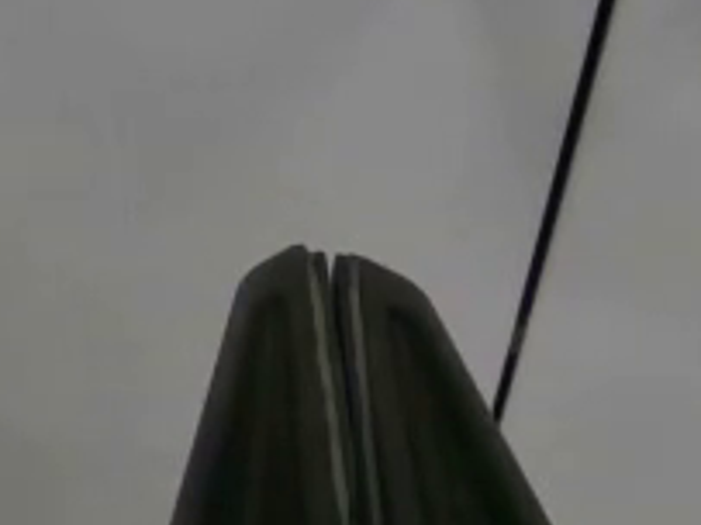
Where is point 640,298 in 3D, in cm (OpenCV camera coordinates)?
(8.9, 1.2, 35.9)

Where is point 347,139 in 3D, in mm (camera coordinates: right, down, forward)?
(-1, -34, 326)

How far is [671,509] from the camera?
0.448 m

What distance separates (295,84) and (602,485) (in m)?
0.219

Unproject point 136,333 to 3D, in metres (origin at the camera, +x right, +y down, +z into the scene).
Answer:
(-0.080, 0.027, 0.413)

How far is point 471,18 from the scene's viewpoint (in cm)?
28.8

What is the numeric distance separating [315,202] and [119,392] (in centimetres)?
14.8

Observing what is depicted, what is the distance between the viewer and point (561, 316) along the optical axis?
372 mm

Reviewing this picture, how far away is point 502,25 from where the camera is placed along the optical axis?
0.289 m

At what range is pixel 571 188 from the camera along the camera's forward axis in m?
0.328

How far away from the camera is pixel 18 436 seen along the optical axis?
486 mm

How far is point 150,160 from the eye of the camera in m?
0.342

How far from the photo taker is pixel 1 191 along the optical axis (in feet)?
1.190

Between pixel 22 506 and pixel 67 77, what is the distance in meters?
0.294

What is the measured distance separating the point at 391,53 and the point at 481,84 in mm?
25

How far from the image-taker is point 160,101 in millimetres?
323
